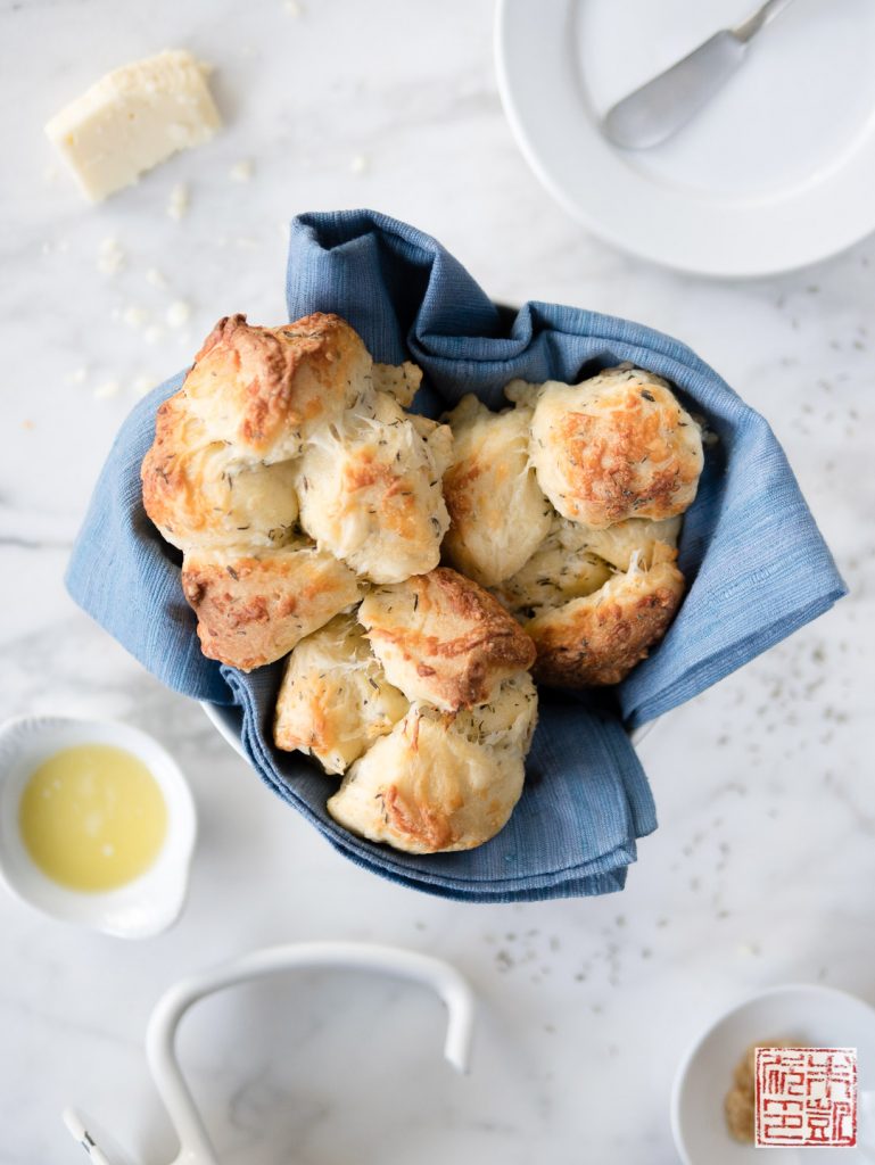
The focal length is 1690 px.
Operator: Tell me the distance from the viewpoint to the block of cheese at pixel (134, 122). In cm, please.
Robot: 63.2 centimetres.
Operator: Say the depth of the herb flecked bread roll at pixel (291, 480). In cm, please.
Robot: 50.3 centimetres.
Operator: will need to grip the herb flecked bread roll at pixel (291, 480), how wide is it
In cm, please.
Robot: 8.9 centimetres.
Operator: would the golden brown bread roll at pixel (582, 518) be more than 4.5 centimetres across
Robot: Yes.
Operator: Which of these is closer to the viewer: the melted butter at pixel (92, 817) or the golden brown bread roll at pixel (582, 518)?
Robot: The golden brown bread roll.
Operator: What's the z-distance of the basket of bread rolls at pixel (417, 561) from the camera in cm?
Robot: 50.1 centimetres.
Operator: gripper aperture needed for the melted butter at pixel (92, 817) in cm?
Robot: 5.8 centimetres.
